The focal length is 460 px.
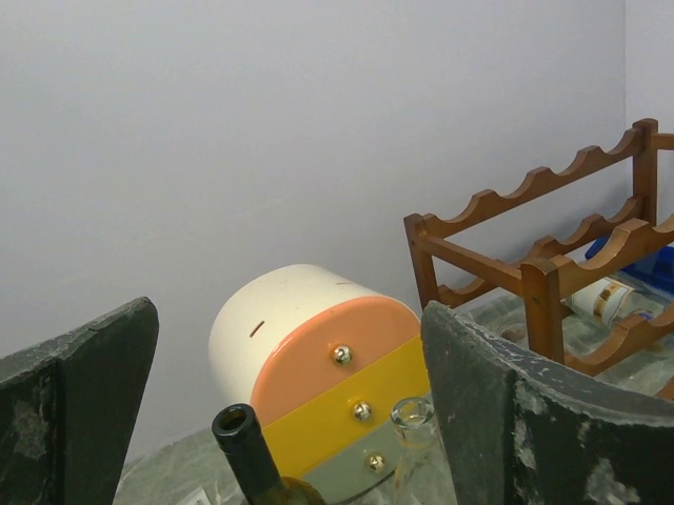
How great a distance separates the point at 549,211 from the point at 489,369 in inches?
32.88

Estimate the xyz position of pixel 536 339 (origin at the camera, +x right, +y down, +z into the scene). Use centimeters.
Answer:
(18.9, 8.3, 44.3)

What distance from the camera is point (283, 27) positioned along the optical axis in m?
0.609

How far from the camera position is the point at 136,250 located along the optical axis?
24.51 inches

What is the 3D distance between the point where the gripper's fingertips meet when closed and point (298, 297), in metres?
0.358

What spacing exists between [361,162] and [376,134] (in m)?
0.048

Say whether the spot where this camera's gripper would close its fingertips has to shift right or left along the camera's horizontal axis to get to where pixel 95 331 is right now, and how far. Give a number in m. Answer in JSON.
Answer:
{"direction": "left", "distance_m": 0.042}

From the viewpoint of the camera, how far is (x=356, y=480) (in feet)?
1.695

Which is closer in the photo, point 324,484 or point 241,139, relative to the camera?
point 324,484

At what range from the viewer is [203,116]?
0.606 metres

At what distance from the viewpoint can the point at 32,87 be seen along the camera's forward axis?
1.739 feet

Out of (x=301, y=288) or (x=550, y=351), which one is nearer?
(x=550, y=351)

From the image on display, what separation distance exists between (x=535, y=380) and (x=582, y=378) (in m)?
0.012

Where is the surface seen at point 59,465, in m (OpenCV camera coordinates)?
(-0.056, 0.043, 0.087)

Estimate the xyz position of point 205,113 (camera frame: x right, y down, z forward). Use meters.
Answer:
(-0.178, -0.189, 0.606)

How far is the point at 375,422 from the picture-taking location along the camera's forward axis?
505 mm

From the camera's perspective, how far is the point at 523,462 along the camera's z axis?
81 millimetres

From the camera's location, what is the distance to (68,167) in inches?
22.32

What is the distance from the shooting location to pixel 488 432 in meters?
0.095

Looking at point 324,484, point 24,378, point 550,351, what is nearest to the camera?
point 24,378

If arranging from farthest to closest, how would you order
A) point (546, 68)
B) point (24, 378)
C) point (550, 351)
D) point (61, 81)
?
point (546, 68) → point (61, 81) → point (550, 351) → point (24, 378)

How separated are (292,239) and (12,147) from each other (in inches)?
15.30

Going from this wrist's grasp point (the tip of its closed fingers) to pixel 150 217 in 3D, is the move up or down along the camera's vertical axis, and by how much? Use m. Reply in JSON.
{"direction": "up", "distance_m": 0.068}

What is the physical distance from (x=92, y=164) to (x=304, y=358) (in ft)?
1.264

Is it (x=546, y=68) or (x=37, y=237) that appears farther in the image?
(x=546, y=68)

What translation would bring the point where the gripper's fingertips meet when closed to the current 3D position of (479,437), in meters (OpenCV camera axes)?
(0.047, 0.022, -0.049)

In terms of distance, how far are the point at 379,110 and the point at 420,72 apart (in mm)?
86
